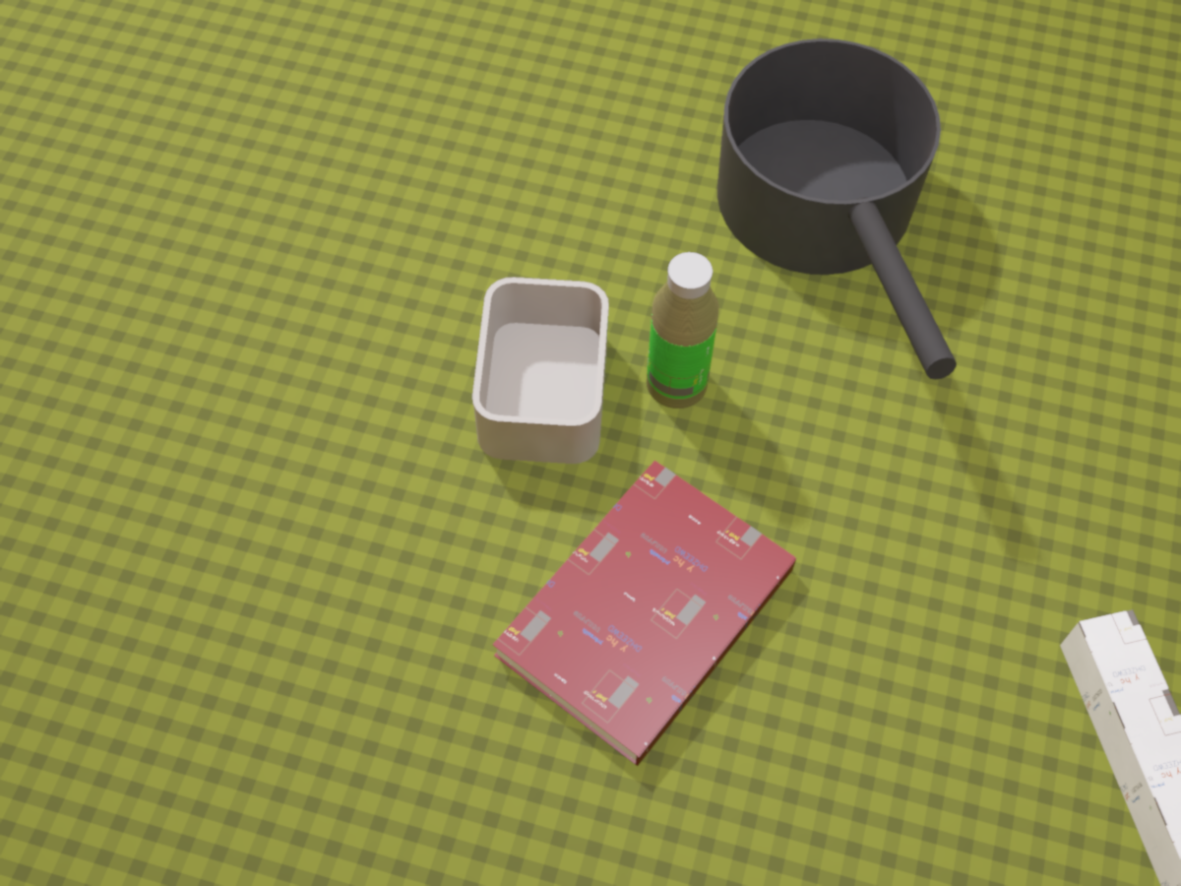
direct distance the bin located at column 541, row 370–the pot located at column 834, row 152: 33.1 cm.
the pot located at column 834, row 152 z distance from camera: 125.2 cm.
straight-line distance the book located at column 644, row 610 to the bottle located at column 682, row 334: 19.7 cm.
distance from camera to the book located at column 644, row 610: 102.5 cm.
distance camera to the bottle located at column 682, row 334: 104.1 cm.
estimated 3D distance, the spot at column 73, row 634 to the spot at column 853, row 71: 75.3 cm.
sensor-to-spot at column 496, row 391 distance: 113.3 cm.
